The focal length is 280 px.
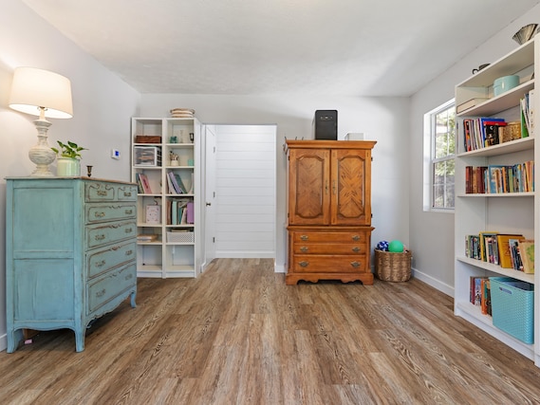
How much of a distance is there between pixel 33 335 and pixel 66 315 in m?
0.46

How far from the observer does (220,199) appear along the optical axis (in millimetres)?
4828

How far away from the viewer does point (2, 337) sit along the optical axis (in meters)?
1.82

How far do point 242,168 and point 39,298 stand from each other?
11.2 feet

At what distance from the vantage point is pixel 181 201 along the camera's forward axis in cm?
364

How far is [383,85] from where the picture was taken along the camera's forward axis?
3.39m

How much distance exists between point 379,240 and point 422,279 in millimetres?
696

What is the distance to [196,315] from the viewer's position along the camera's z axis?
2392 mm

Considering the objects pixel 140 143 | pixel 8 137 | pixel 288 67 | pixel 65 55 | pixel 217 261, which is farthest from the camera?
pixel 217 261

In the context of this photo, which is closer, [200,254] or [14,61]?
[14,61]

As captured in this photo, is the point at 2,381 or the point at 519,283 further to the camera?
the point at 519,283

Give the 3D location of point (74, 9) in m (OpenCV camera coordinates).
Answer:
(-1.41, -1.39, 2.05)

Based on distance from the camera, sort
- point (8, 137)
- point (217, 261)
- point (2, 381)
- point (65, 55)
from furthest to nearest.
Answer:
point (217, 261) → point (65, 55) → point (8, 137) → point (2, 381)

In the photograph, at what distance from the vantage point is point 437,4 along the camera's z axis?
77.1 inches

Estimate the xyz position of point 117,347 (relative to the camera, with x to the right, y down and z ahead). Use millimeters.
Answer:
(-1001, 953, 1861)

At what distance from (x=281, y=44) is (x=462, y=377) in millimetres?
2706

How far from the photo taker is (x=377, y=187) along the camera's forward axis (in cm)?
379

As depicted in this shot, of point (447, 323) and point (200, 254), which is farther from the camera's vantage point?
point (200, 254)

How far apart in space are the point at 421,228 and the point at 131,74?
3.84 metres

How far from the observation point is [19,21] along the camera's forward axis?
1.95 metres

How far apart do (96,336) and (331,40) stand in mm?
2962

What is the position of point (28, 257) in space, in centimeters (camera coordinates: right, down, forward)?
(-151, 34, 178)

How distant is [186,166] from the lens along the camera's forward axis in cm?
356
